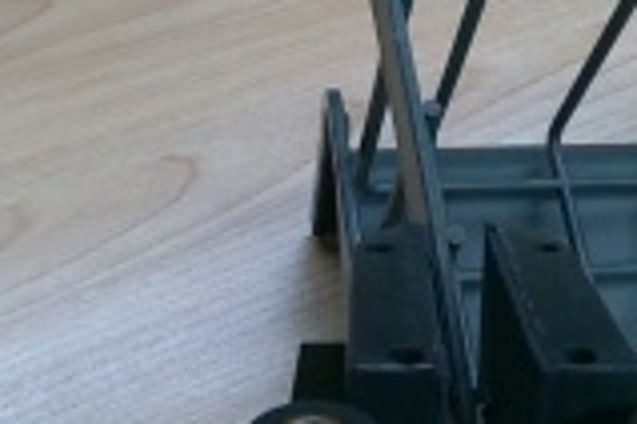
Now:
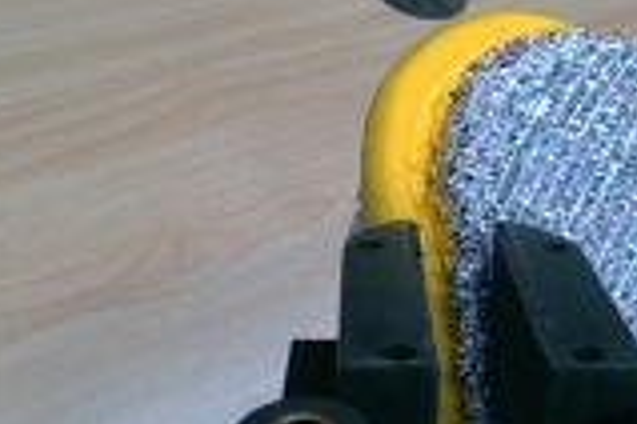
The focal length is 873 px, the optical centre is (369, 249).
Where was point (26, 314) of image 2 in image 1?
out of view
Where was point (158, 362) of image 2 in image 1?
[360, 24]
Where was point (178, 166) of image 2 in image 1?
out of view
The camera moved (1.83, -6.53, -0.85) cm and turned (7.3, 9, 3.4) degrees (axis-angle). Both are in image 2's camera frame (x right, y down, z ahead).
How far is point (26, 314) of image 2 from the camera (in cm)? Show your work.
In image 1: out of view, so can't triangulate
Estimated depth ≈ 26.1 cm
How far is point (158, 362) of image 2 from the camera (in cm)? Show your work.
In image 1: (360, 24)
Lens distortion: small
Corrected for the turn = (360, 24) rotated by (-7.3, -9, -3.4) degrees = (213, 142)
Parallax in y = 142 − 362 = -220 px
Pixels from centre = 142 − 249 = -107 px
Depth = (focal length × move down − pixels from centre × move ahead) / parallax = (873 × (-6.53) − (-107) × (-0.85)) / (-220) = (-5700.69 − 90.95) / (-220) = -5791.64 / (-220) = 26.3 cm
